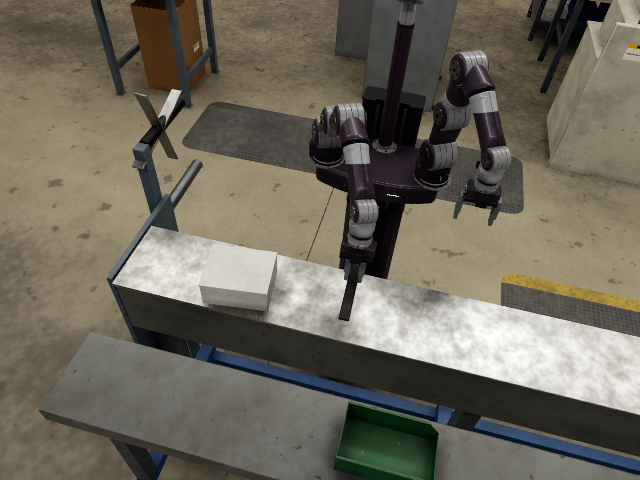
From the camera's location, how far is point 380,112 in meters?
1.797

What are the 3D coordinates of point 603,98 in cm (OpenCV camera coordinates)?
(188.0, -93.8, 332.1)

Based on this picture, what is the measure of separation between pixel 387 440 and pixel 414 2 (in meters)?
1.182

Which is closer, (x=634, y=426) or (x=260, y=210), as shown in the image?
(x=634, y=426)

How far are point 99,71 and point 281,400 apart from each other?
4067 millimetres

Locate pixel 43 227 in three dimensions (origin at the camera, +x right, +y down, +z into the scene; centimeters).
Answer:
(-174.2, -7.9, 315.5)

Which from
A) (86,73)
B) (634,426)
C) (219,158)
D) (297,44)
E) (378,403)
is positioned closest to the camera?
(634,426)

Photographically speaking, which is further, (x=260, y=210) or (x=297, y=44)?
(x=297, y=44)

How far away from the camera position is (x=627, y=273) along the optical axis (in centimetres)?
312.3

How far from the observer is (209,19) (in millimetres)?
4131

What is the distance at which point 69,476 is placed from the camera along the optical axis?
2.185 metres

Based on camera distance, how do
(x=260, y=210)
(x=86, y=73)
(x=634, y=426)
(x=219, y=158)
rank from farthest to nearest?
1. (x=86, y=73)
2. (x=219, y=158)
3. (x=260, y=210)
4. (x=634, y=426)

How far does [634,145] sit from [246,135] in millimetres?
2797

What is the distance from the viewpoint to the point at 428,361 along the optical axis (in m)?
1.400

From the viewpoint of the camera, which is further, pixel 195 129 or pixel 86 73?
pixel 86 73

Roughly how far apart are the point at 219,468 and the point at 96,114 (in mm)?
3497

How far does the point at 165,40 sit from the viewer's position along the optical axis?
390.9 cm

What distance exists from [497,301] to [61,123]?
3.436m

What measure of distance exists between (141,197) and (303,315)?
2.277m

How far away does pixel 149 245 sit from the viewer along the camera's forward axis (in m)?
1.638

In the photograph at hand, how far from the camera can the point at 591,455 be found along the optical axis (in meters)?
2.212

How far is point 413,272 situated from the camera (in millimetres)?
3049

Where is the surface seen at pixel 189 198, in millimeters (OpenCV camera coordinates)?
(-884, -281, 3394)
